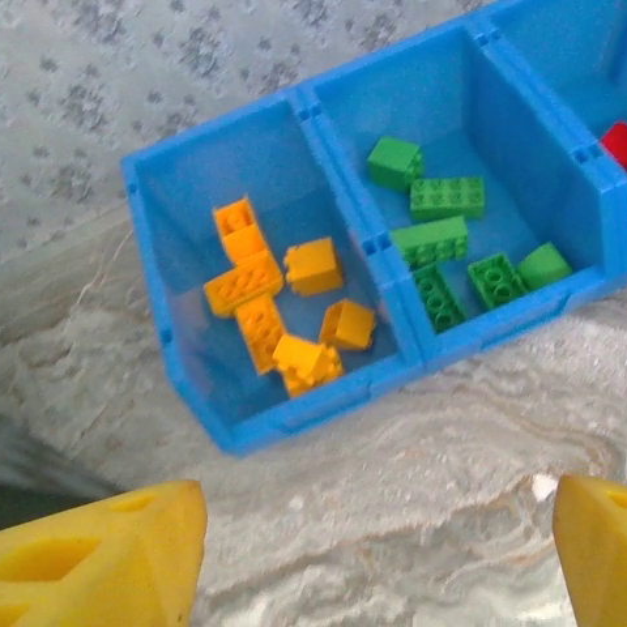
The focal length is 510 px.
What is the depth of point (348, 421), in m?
0.40
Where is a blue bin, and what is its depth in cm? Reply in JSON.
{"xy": [507, 92], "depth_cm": 38.7}
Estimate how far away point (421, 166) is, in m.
0.47
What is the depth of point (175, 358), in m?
0.32
